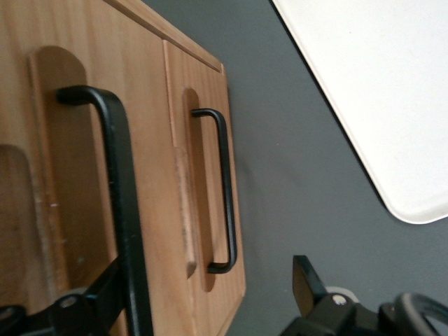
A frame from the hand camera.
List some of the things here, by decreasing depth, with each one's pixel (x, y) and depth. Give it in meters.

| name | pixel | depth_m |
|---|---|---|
| white rectangular panel | [381, 66] | 0.329 |
| wooden cabinet | [57, 238] | 0.123 |

